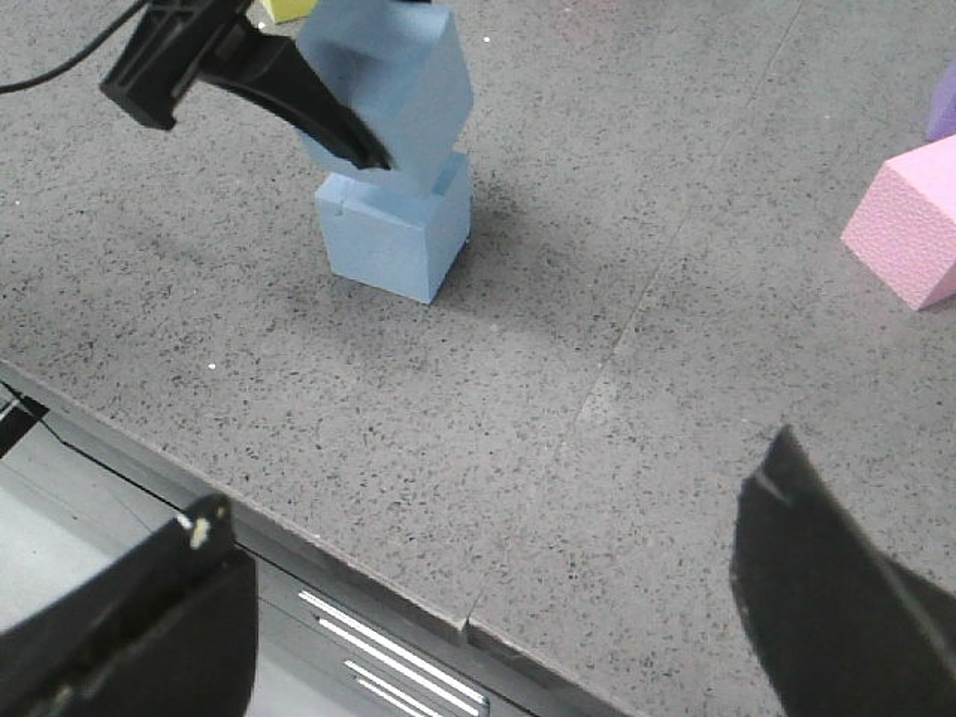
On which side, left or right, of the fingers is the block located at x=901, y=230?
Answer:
Right
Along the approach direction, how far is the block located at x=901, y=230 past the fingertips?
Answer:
28.9 cm
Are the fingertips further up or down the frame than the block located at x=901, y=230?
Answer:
Down
